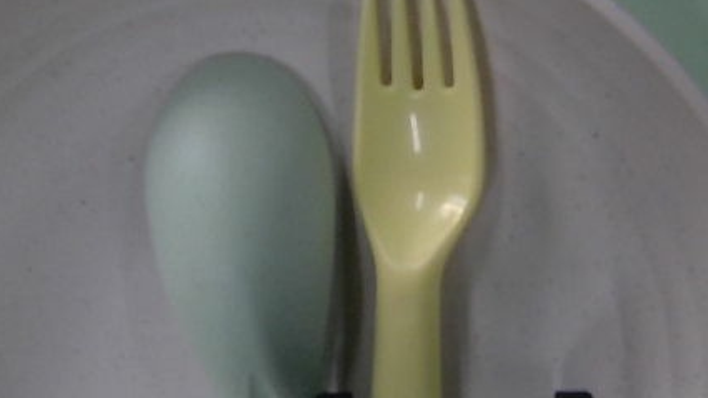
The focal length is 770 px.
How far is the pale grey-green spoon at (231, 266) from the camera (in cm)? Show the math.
Real span: about 3.4 cm
Endpoints: (159, 271), (339, 261)
Span in pixels = sqrt((339 - 159)^2 + (271 - 261)^2) = 180 px
Distance from the camera = focal length * real span / span in pixels = 770 * 3.4 / 180 = 14.5 cm
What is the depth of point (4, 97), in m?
0.151
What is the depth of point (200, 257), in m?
0.142
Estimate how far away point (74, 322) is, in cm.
16.3
